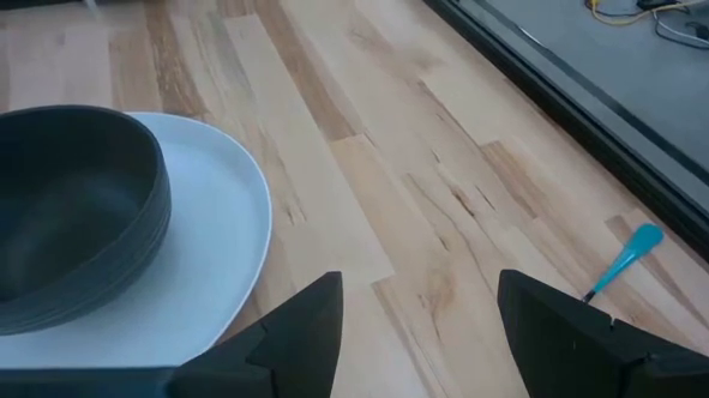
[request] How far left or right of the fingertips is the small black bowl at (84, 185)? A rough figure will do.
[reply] Left: 22 centimetres
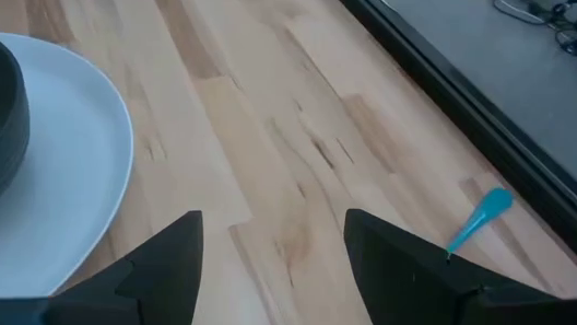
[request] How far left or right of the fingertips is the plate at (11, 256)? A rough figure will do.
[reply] Left: 15 centimetres
